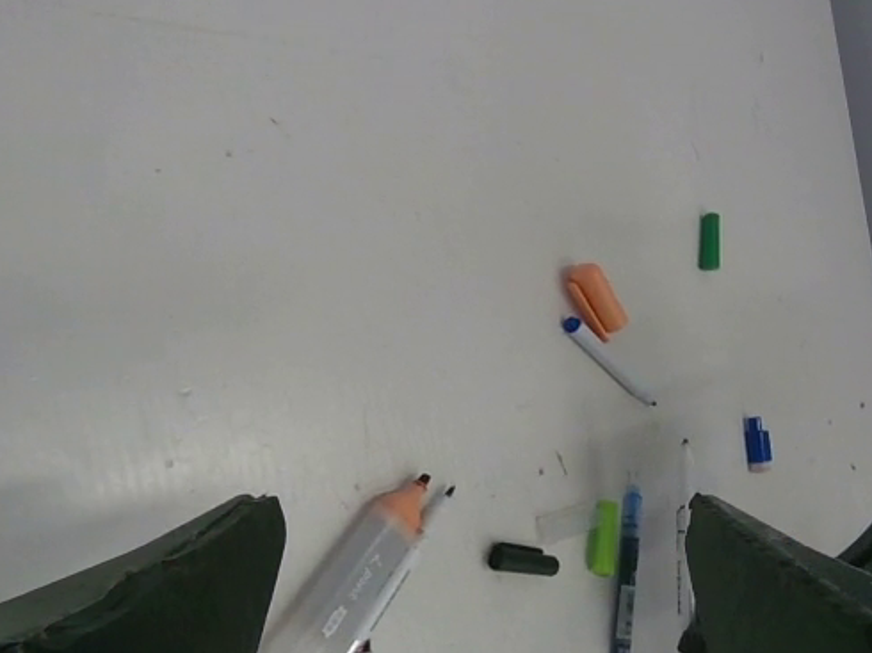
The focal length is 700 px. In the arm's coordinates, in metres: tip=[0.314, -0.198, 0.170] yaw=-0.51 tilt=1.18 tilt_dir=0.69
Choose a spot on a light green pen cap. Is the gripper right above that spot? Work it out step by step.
Light green pen cap: pixel (604, 541)
Spot straight below the gripper: (225, 521)
Offset right in the picture: about 0.208 m
Offset up in the picture: about -0.006 m
Picture right, in the arm's axes = (cos(yaw), sin(yaw)) = (cos(-0.51), sin(-0.51)) = (0.873, -0.488)
Picture up, in the arm's axes = (-sin(yaw), cos(yaw)) = (0.488, 0.873)
Move = offset right * picture right + offset up * picture up = 0.208 * (0.873, -0.488) + (-0.006) * (0.488, 0.873) = (0.179, -0.107) m
Goal = tip + move = (0.314, -0.198) + (0.179, -0.107) = (0.493, -0.305) m
Length of the move = sqrt(0.179^2 + (-0.107)^2) = 0.209 m
Lined up (within 0.02 m)? 0.209 >= 0.02, so no
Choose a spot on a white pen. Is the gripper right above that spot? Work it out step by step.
White pen: pixel (572, 324)
Spot straight below the gripper: (225, 521)
Offset right in the picture: about 0.182 m
Offset up in the picture: about 0.112 m
Picture right, in the arm's axes = (cos(yaw), sin(yaw)) = (cos(-0.51), sin(-0.51)) = (0.873, -0.488)
Picture up, in the arm's axes = (-sin(yaw), cos(yaw)) = (0.488, 0.873)
Move = offset right * picture right + offset up * picture up = 0.182 * (0.873, -0.488) + 0.112 * (0.488, 0.873) = (0.214, 0.009) m
Goal = tip + move = (0.314, -0.198) + (0.214, 0.009) = (0.528, -0.189) m
Length of the move = sqrt(0.214^2 + 0.009^2) = 0.214 m
Lined up (within 0.02 m)? 0.214 >= 0.02, so no
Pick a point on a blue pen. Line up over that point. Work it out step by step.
Blue pen: pixel (630, 507)
Spot straight below the gripper: (225, 521)
Offset right in the picture: about 0.237 m
Offset up in the picture: about 0.013 m
Picture right, in the arm's axes = (cos(yaw), sin(yaw)) = (cos(-0.51), sin(-0.51)) = (0.873, -0.488)
Picture up, in the arm's axes = (-sin(yaw), cos(yaw)) = (0.488, 0.873)
Move = offset right * picture right + offset up * picture up = 0.237 * (0.873, -0.488) + 0.013 * (0.488, 0.873) = (0.213, -0.104) m
Goal = tip + move = (0.314, -0.198) + (0.213, -0.104) = (0.527, -0.302) m
Length of the move = sqrt(0.213^2 + (-0.104)^2) = 0.237 m
Lined up already (within 0.02 m)? 0.237 >= 0.02, so no
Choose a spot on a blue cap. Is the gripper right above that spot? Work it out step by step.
Blue cap: pixel (757, 440)
Spot straight below the gripper: (225, 521)
Offset right in the picture: about 0.373 m
Offset up in the picture: about 0.065 m
Picture right, in the arm's axes = (cos(yaw), sin(yaw)) = (cos(-0.51), sin(-0.51)) = (0.873, -0.488)
Picture up, in the arm's axes = (-sin(yaw), cos(yaw)) = (0.488, 0.873)
Move = offset right * picture right + offset up * picture up = 0.373 * (0.873, -0.488) + 0.065 * (0.488, 0.873) = (0.357, -0.125) m
Goal = tip + move = (0.314, -0.198) + (0.357, -0.125) = (0.671, -0.323) m
Length of the move = sqrt(0.357^2 + (-0.125)^2) = 0.378 m
Lined up (within 0.02 m)? 0.378 >= 0.02, so no
